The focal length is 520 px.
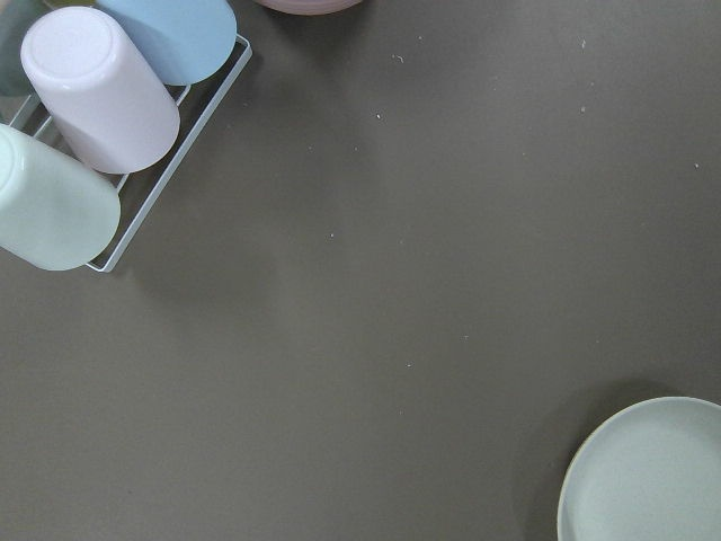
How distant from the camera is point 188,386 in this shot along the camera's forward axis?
0.43m

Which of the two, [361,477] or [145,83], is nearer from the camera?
[145,83]

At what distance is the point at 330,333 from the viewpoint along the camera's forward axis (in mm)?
441

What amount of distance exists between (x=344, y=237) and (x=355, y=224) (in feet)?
0.05

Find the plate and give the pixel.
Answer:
[648, 473]

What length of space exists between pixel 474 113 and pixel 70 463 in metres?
0.45

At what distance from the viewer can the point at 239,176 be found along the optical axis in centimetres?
44.5

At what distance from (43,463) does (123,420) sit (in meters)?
0.07

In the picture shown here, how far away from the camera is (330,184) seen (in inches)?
17.65

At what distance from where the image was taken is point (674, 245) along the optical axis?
1.509ft

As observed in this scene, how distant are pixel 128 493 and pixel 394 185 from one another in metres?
0.34

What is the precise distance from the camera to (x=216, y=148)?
17.53 inches

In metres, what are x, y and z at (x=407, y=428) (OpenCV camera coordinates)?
(0.039, 0.130, 0.439)

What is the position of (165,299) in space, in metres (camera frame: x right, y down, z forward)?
(-0.163, 0.021, 0.436)

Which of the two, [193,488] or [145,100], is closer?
[145,100]

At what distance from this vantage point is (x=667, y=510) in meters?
0.44

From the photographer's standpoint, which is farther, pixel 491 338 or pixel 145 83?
pixel 491 338

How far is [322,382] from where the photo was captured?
43.8 centimetres
